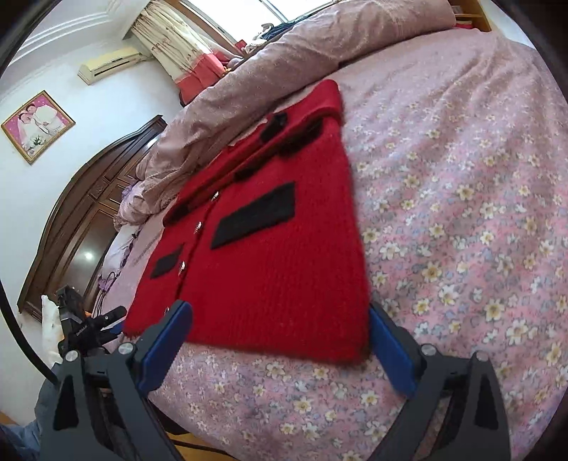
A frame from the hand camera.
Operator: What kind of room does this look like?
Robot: A bedroom
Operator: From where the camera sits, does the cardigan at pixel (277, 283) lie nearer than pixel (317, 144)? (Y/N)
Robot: Y
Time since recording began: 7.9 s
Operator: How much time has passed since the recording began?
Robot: It has been 7.9 s since the recording began.
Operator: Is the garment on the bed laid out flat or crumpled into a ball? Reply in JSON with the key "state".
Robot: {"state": "laid out flat"}
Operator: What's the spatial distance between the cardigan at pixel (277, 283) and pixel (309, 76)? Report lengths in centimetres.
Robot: 53.7 centimetres
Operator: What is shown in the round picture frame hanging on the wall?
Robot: The frame on the wall is rectangular rather than round, and it holds a picture of people.
